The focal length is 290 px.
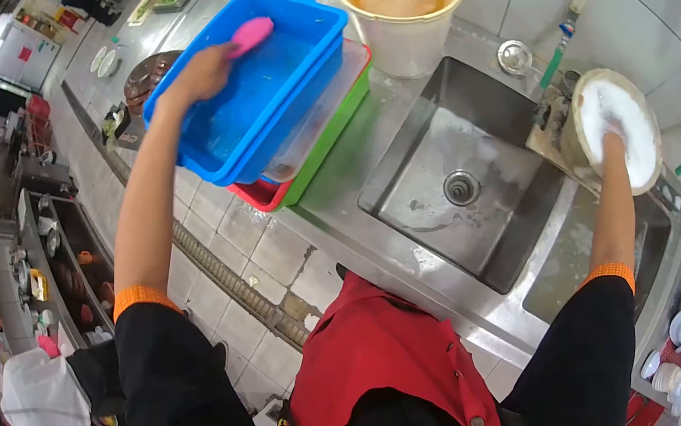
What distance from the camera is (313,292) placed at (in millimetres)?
1523

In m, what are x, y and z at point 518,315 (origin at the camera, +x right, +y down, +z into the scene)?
(0.393, 0.231, 0.529)

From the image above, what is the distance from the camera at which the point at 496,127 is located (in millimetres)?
856

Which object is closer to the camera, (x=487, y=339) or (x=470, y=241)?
(x=487, y=339)

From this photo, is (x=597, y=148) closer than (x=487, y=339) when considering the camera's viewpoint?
Yes

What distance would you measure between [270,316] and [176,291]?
0.777 m

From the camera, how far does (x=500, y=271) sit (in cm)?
76.3

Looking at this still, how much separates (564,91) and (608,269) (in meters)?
0.511

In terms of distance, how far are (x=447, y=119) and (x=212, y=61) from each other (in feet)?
2.610

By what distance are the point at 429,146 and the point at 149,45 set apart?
4.060 ft

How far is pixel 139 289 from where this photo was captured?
9.42 inches

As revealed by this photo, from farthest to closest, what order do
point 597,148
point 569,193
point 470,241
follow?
point 470,241
point 569,193
point 597,148

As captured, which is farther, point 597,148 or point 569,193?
point 569,193

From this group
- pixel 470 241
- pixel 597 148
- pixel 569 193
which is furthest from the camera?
pixel 470 241

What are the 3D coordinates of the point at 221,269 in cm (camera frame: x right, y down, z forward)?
(-77.0, 36.2, 172.8)

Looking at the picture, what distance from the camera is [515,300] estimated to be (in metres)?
0.538

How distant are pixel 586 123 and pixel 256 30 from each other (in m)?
0.609

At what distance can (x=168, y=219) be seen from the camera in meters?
0.296

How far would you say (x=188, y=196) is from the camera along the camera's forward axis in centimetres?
178.6

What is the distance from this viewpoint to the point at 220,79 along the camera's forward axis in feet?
1.127

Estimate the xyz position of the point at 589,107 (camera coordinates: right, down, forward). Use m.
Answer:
(0.461, -0.198, 0.363)

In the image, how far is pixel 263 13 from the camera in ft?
1.338

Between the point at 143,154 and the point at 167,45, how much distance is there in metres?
0.998
